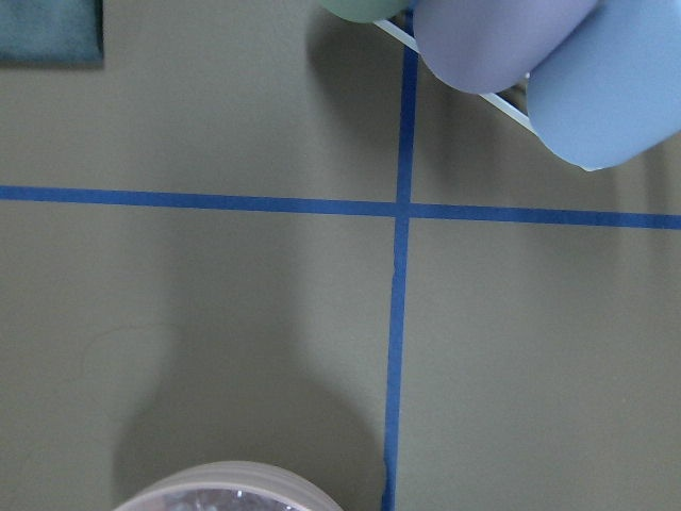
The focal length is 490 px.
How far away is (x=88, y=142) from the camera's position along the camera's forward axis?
1.152 feet

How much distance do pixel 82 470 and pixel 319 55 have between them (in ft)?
1.140

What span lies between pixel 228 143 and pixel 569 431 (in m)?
0.319

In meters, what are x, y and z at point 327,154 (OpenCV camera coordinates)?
(-0.010, -0.070, 0.347)

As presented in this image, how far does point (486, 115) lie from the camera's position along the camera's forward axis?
34.2cm

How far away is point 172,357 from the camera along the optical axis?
357 millimetres

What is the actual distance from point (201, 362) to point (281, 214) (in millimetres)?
122

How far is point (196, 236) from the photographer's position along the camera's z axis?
0.352m

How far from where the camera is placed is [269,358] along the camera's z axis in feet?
1.166

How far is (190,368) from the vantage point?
0.357m

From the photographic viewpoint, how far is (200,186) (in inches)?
13.81

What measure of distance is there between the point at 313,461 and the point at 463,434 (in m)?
0.110

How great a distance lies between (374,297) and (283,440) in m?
0.123

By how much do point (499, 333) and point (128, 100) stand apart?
0.311 meters

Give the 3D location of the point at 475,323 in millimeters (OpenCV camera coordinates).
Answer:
(95, 49, 350)

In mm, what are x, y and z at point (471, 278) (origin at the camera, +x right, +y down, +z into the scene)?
(92, 17, 348)

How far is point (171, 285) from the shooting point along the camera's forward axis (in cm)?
35.5

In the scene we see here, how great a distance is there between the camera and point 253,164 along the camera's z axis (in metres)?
0.349
